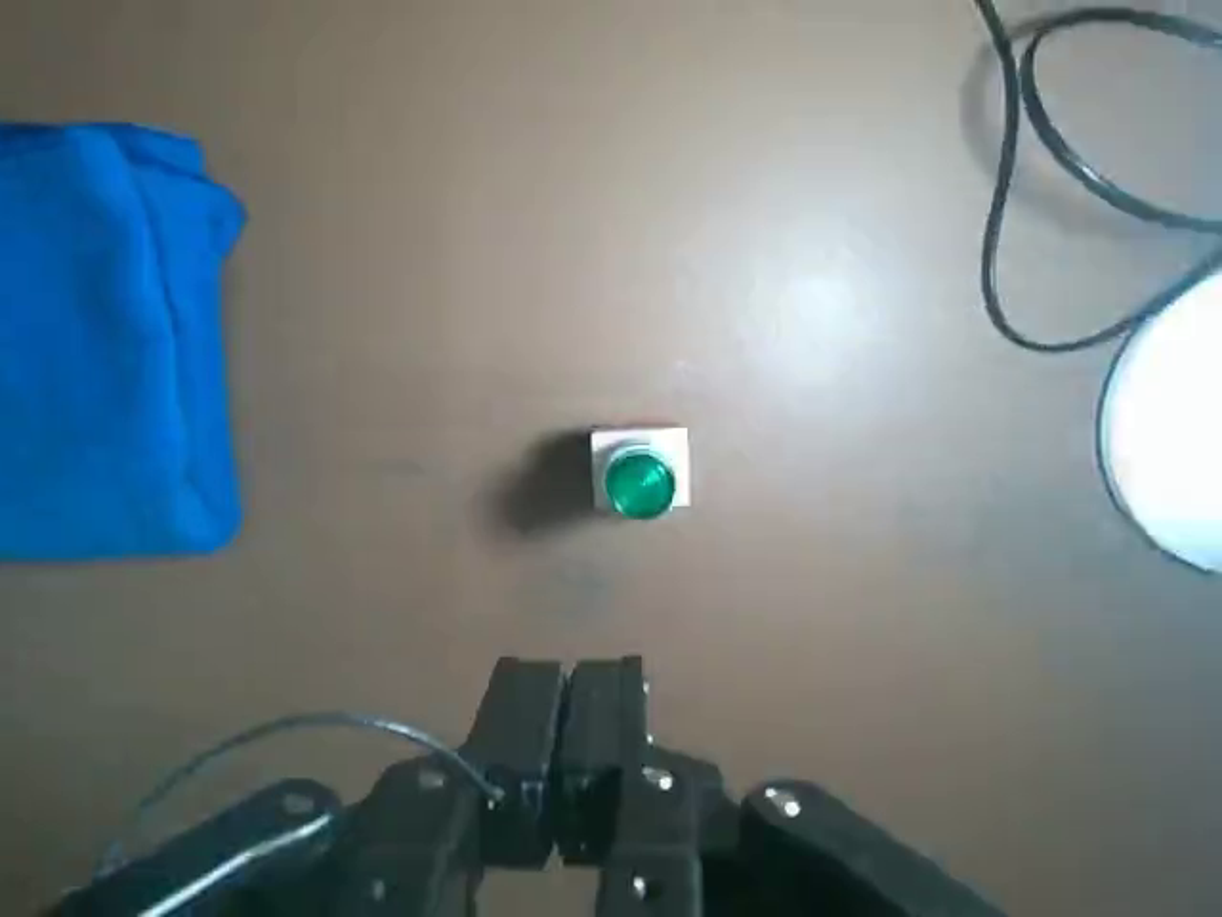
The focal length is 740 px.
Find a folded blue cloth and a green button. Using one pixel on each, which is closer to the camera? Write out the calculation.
Folded blue cloth: pixel (104, 346), depth ≈ 29.4 cm
Green button: pixel (638, 480), depth ≈ 25.0 cm
Compare the depths: 25.0 < 29.4
Closer: green button
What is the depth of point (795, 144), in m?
0.30
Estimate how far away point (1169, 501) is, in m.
0.32
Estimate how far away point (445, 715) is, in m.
0.35
